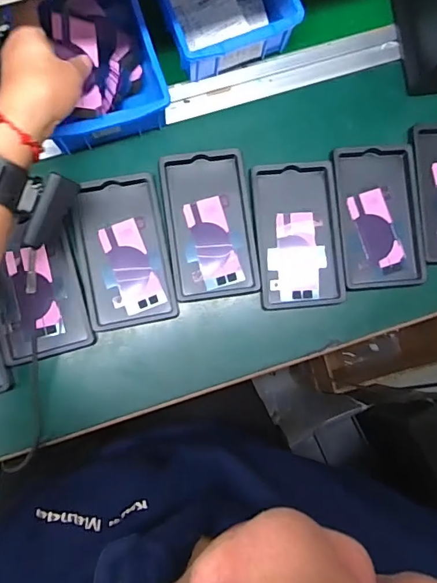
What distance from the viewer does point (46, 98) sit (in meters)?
0.366

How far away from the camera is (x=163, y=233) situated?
498 millimetres

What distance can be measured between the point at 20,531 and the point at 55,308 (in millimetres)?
266

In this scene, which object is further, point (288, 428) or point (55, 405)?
point (288, 428)

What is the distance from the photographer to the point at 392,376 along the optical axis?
35.59 inches

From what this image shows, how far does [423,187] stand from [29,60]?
0.424 m

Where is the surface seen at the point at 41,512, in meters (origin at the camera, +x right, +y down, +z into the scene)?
(-0.108, 0.135, 0.278)

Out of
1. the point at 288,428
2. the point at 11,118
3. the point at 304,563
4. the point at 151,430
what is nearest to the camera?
the point at 304,563

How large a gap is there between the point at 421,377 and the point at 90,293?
0.653m

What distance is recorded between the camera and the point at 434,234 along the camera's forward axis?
0.521m

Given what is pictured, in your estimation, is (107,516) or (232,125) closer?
(107,516)

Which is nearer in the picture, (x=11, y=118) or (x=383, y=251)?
(x=11, y=118)

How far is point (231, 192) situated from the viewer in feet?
1.678

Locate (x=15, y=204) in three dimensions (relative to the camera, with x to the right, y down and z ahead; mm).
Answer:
(-168, -72, 377)

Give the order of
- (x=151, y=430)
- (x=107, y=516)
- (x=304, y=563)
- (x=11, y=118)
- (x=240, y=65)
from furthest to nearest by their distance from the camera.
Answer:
1. (x=151, y=430)
2. (x=240, y=65)
3. (x=11, y=118)
4. (x=107, y=516)
5. (x=304, y=563)

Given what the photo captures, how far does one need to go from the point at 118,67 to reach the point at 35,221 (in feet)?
0.694

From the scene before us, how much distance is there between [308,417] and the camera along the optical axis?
85.6 centimetres

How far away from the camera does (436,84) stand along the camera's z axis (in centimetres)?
50.6

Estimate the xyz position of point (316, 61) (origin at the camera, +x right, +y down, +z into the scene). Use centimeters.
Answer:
(11.4, -26.7, 52.9)

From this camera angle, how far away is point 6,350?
46.7 cm

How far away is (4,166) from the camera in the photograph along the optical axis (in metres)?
0.357

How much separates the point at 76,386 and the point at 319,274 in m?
0.292

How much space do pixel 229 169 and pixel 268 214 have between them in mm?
67
